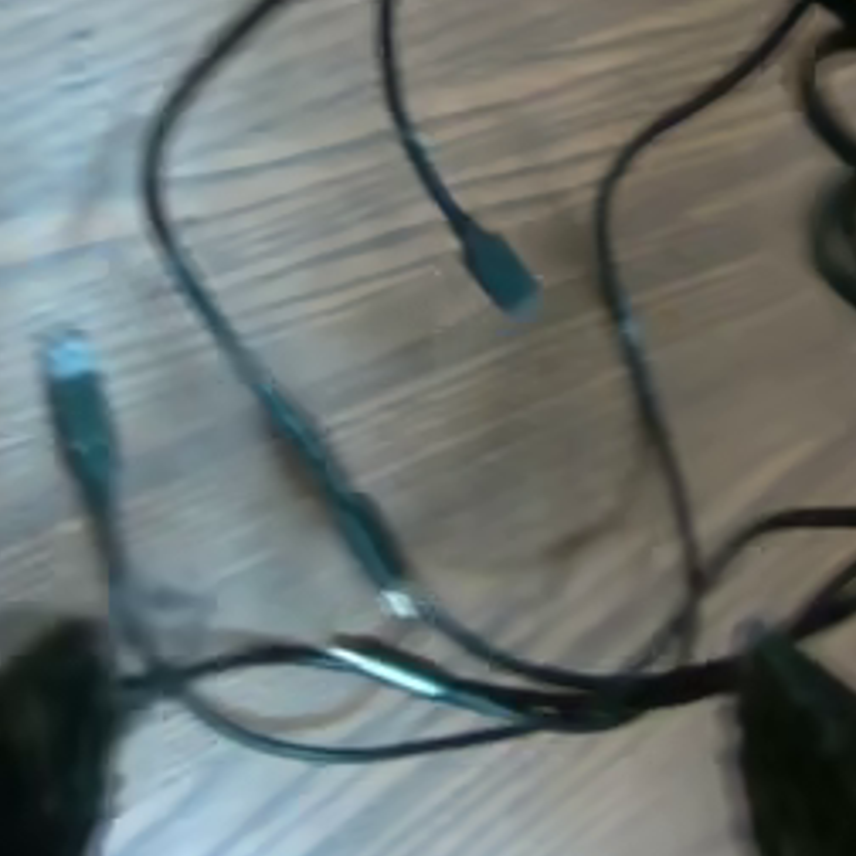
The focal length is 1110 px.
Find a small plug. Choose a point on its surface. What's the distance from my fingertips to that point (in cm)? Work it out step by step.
Where the fingertips would meet: pixel (426, 681), depth ≈ 9.5 cm
Small plug: pixel (497, 270), depth ≈ 35.6 cm
Ahead = object depth − fingertip depth = 35.6 − 9.5 = 26.1 cm
Right of the fingertips ≈ 2.0 cm
Down from the fingertips ≈ -4.0 cm
Distance = √(ahead² + right² + down²) = √(26.1² + 2.0² + (-4.0)²) = 26.5 cm
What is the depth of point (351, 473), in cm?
33.5
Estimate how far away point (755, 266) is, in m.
0.397
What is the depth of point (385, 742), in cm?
33.7
